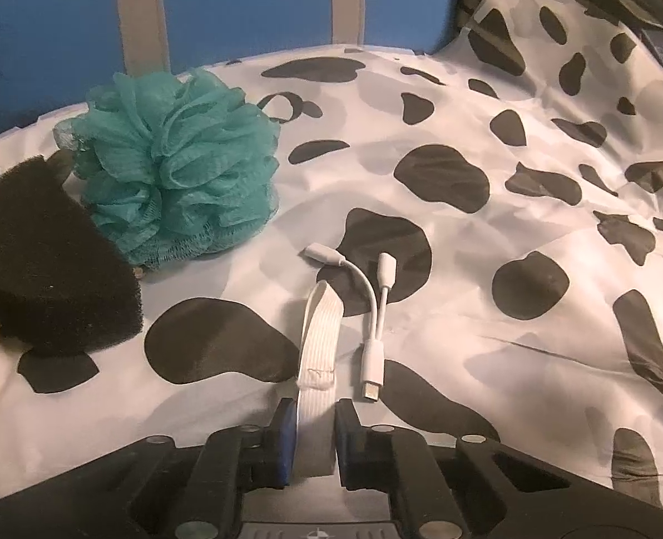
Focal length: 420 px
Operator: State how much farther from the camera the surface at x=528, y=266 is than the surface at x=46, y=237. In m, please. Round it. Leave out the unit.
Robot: 0.06
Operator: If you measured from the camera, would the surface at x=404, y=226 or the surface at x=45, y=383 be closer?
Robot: surface at x=45, y=383
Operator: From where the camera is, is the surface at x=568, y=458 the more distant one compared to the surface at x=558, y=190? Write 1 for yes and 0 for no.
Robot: 0
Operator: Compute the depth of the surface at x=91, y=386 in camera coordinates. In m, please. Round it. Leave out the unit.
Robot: 0.16
